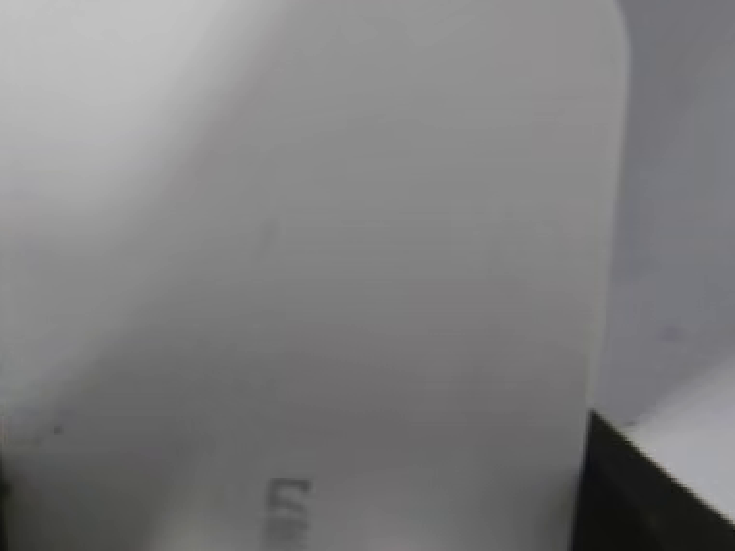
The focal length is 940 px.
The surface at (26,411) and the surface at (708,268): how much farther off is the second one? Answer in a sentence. From the viewpoint, the surface at (708,268) is farther than the surface at (26,411) by approximately 3.5 cm.
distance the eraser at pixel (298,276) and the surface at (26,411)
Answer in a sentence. The distance separating the eraser at pixel (298,276) and the surface at (26,411) is roughly 3.2 cm.
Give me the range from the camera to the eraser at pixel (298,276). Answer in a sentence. The z-distance from the camera to the eraser at pixel (298,276) is 9.5 cm.
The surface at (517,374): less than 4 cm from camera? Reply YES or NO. NO
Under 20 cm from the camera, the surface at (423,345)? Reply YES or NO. YES
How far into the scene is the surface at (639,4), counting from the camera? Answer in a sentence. The z-distance from the camera to the surface at (639,4) is 11.9 cm.
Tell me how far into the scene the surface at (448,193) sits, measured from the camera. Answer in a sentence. From the viewpoint of this photo, the surface at (448,193) is 9.3 cm away.
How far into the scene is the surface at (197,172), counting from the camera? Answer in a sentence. The range from the camera to the surface at (197,172) is 9.2 cm.
